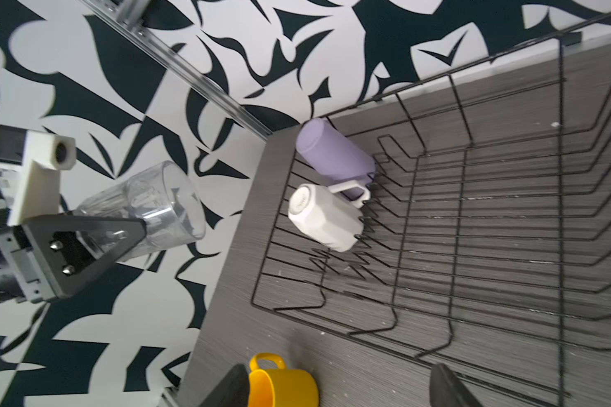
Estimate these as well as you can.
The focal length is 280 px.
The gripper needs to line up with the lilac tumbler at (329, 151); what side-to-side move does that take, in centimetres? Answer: Left by 2.5 centimetres.
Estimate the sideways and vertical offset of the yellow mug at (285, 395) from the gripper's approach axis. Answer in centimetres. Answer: Left by 8.0 centimetres, down by 27.7 centimetres.
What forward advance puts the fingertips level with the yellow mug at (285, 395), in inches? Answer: 6.7 inches.
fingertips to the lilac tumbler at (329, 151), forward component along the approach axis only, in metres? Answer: 0.353 metres.
